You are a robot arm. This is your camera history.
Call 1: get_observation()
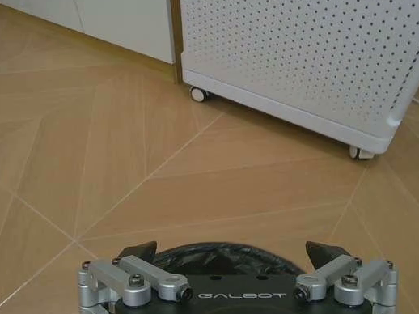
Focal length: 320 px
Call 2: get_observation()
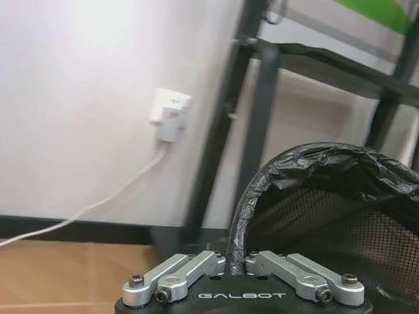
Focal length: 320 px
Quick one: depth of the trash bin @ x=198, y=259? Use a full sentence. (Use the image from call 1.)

The trash bin @ x=198, y=259 is at a depth of 30.0 centimetres.

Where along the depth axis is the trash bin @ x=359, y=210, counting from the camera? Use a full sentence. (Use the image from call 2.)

The trash bin @ x=359, y=210 lies at roughly 26.2 centimetres from the camera.

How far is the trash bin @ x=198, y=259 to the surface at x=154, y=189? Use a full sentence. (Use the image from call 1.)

In the real scene, the trash bin @ x=198, y=259 and the surface at x=154, y=189 are separated by 41.6 centimetres, point to point.

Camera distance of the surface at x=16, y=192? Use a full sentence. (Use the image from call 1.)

The camera is separated from the surface at x=16, y=192 by 70.1 centimetres.

